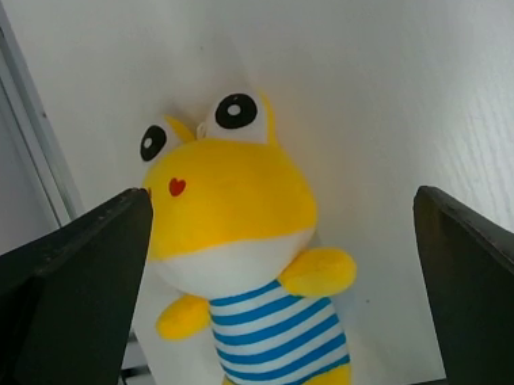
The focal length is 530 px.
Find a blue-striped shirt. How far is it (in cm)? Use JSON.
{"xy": [277, 336], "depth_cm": 29.4}
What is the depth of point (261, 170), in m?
0.291
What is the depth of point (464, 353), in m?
0.107
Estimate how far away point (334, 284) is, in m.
0.287
